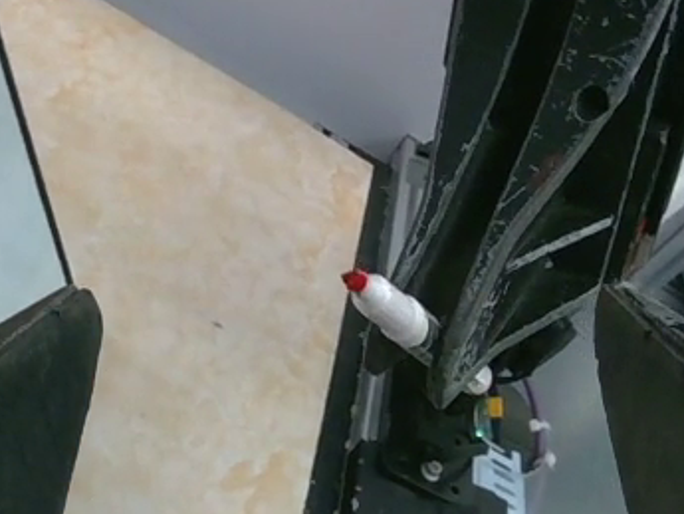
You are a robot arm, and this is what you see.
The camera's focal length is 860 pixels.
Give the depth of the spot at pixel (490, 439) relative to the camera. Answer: roughly 61 cm
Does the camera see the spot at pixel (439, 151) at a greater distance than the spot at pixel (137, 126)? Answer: nope
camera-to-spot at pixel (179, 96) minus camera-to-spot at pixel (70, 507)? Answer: roughly 28 cm
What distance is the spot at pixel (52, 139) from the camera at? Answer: roughly 58 cm
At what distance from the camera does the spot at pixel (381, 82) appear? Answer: roughly 82 cm
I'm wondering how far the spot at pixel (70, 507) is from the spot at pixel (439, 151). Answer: roughly 30 cm
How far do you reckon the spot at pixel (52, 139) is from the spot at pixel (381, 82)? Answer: roughly 34 cm
